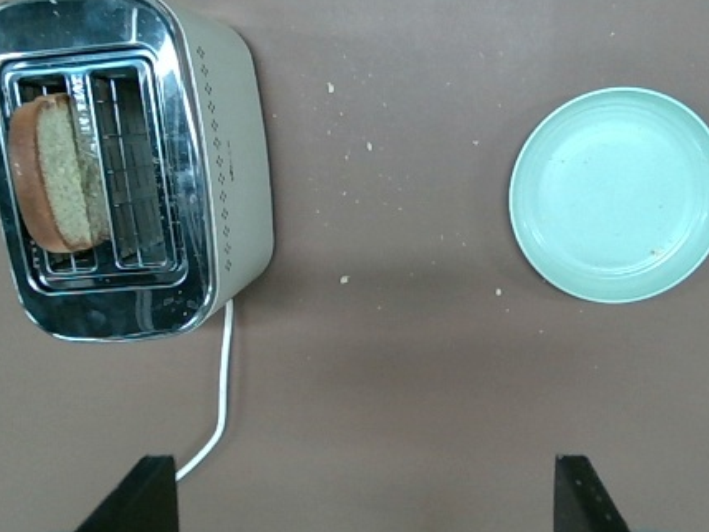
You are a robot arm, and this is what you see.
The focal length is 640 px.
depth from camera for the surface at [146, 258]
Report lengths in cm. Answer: 47.3 cm from the camera.
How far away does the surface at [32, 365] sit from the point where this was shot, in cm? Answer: Looks like 70.8 cm.
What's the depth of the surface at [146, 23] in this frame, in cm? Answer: Around 42.7 cm.
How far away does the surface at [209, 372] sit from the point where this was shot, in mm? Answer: Estimated at 681 mm.
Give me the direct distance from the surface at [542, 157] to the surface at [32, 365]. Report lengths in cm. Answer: That's roughly 56.6 cm.
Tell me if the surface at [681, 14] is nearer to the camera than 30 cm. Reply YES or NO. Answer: NO
